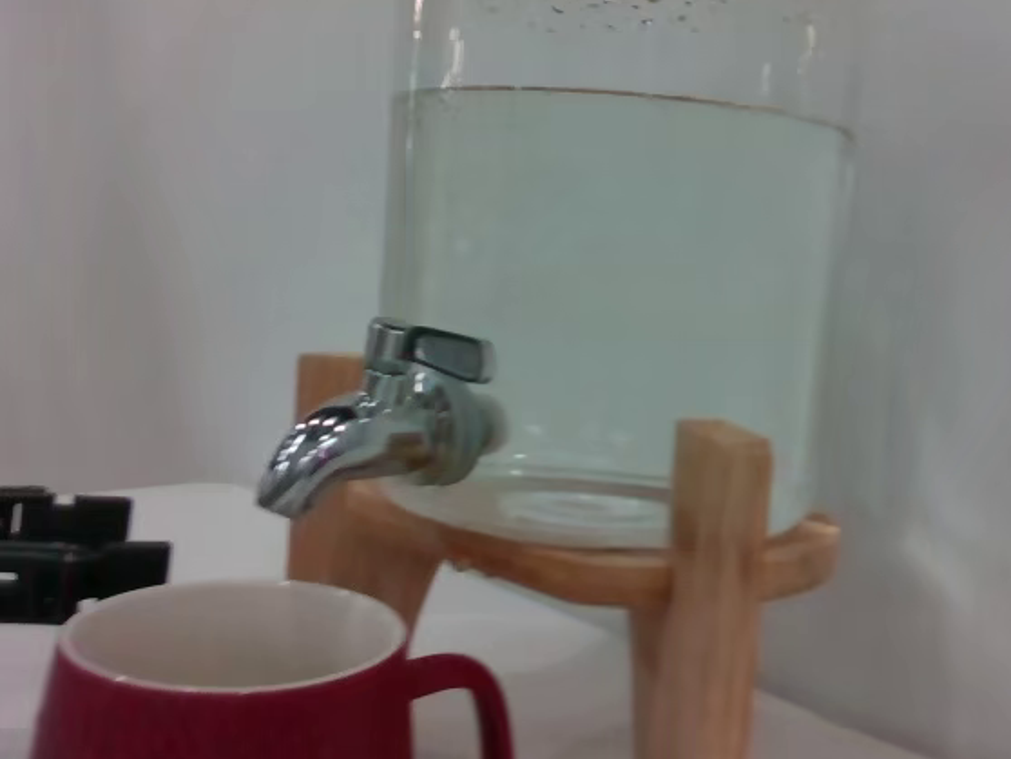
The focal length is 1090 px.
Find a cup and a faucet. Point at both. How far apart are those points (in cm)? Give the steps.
Cup: pixel (238, 701), depth ≈ 23.1 cm
Faucet: pixel (377, 419), depth ≈ 29.6 cm
Gap in the image plane ≈ 5.7 cm
Depth gap = 29.6 − 23.1 = 6.5 cm
Straight-line distance = √(gap in the image plane² + depth gap²) = √(5.7² + 6.5²) = 8.6 cm
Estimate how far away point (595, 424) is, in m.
0.316
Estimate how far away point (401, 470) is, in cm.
30.4
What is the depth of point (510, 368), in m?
0.316
